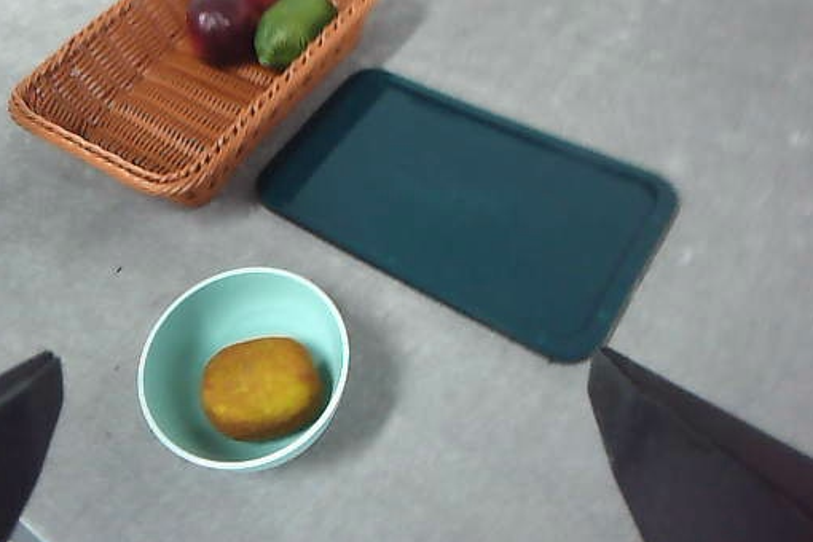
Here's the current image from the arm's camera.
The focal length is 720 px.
To line up sideways with the dark green plate near (515, 225), should the gripper move to the left or to the right? right
Determine if the bowl near (243, 305) sits right or left of the dark green plate near (515, 225) in the picture. left
